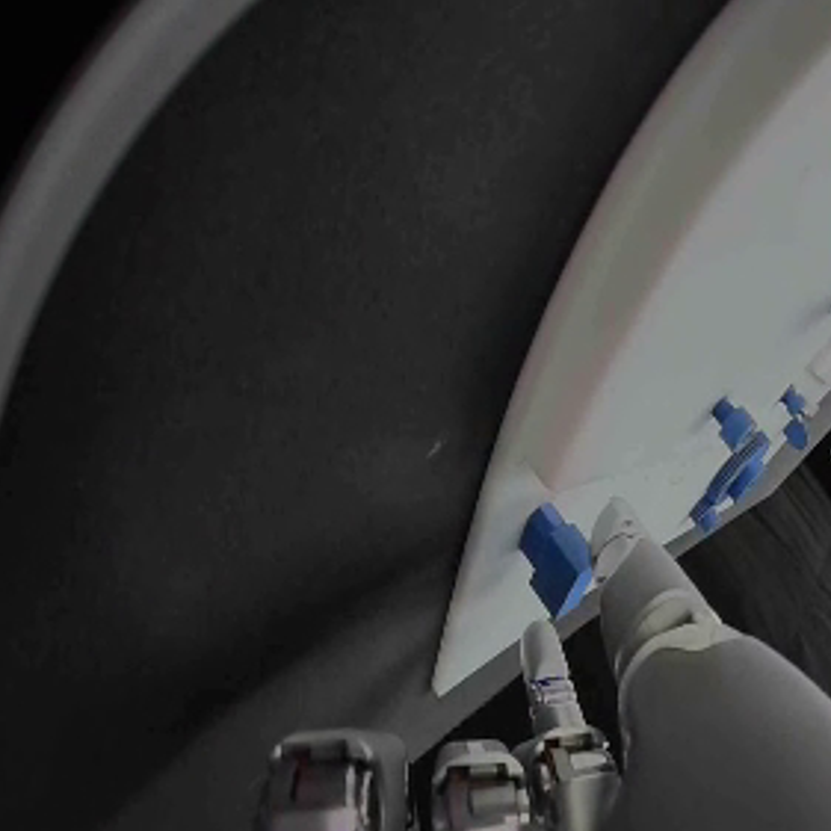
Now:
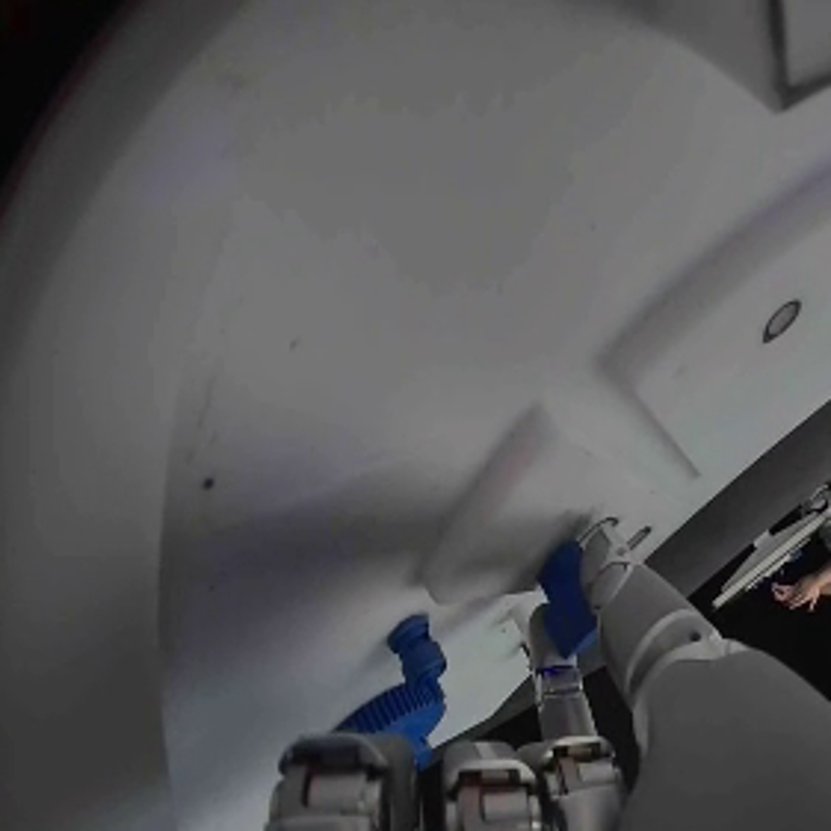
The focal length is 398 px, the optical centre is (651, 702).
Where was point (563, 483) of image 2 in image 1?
out of view
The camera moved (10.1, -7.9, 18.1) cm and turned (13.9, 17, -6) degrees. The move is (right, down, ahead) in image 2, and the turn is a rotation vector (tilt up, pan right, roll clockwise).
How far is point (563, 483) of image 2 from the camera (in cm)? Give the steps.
Same point in image 1: out of view, so can't triangulate
Depth by eye ≈ 9.9 cm
